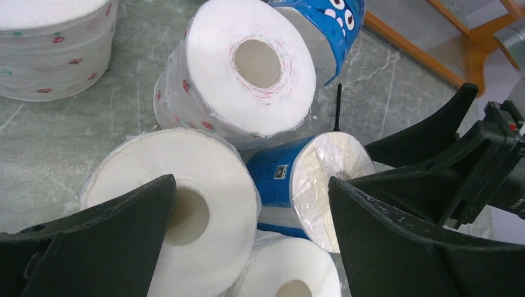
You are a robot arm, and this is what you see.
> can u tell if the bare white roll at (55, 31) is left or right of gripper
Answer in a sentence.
Relative to my fingers, the bare white roll at (55, 31) is on my left.
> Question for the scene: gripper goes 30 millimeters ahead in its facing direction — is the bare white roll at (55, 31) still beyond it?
Yep
